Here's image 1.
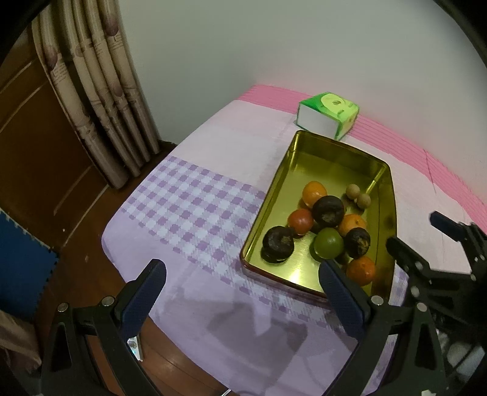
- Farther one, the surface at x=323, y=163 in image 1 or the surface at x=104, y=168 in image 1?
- the surface at x=104, y=168 in image 1
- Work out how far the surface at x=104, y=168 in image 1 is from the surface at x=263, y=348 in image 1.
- 1054 millimeters
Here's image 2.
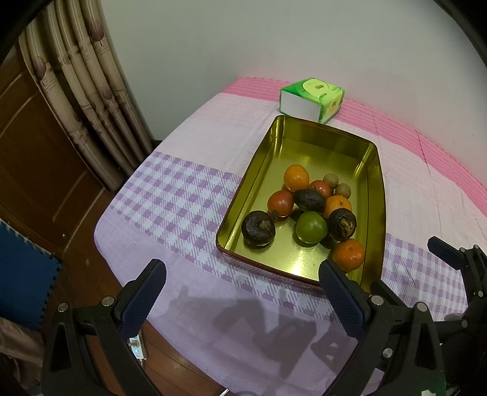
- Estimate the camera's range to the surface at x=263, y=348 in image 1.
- 165 millimeters
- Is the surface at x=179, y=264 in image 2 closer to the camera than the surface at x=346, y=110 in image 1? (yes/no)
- yes
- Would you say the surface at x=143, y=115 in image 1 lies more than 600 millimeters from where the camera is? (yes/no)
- yes
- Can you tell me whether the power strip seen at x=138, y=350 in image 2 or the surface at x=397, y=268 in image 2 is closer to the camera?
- the surface at x=397, y=268 in image 2
